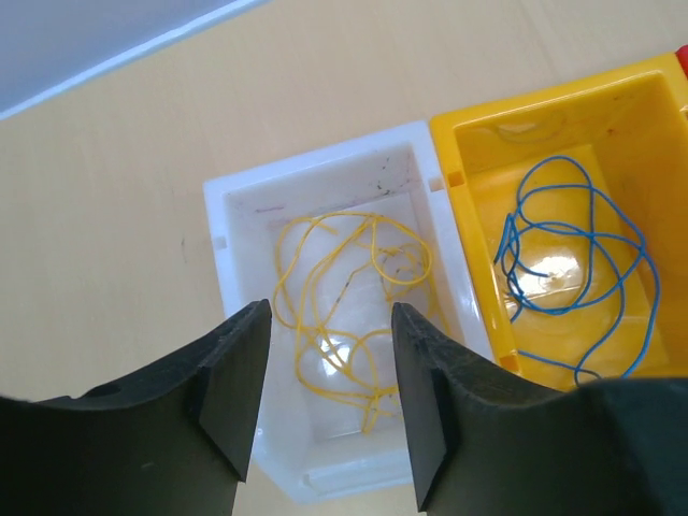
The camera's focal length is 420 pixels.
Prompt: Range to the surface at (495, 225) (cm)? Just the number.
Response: 26.9

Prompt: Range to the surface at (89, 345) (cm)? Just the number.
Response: 29.9

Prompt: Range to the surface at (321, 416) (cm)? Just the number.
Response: 26.9

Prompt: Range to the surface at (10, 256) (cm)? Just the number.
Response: 31.9

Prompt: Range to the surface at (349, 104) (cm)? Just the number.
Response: 29.8

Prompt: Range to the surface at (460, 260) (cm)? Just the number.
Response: 19.9

